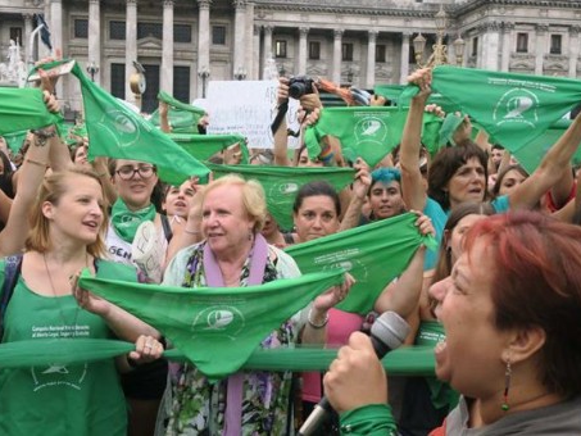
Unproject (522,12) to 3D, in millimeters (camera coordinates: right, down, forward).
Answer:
(20268, -18018, 62915)

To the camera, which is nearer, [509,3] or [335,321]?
[335,321]

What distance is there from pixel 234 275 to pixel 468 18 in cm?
6774

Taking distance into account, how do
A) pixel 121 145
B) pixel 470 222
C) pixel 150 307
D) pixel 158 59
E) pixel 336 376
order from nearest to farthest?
pixel 336 376 < pixel 150 307 < pixel 470 222 < pixel 121 145 < pixel 158 59

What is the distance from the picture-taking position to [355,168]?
5.56 meters

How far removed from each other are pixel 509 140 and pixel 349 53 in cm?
6394

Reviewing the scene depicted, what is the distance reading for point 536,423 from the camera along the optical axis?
159cm

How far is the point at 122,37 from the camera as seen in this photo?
60.0 meters

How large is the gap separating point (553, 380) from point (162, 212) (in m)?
4.85

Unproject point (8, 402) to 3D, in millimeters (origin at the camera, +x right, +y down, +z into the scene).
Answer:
(-1309, 854, 3204)

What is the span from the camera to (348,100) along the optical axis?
33.1ft

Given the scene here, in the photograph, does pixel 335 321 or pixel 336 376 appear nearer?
pixel 336 376

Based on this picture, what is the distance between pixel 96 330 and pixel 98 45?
58.3 m

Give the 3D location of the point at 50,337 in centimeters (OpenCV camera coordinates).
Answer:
(-110, 55, 317)

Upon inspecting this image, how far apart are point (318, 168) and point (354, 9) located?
62393 millimetres

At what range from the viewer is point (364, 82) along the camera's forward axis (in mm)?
68064

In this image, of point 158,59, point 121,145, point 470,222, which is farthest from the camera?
point 158,59

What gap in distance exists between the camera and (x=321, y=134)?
7879mm

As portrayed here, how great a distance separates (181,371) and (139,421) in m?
0.69

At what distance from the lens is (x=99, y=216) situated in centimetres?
339

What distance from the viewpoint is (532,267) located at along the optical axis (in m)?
1.58

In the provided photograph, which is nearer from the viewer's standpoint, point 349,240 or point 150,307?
point 150,307

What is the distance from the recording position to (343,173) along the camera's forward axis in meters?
6.05
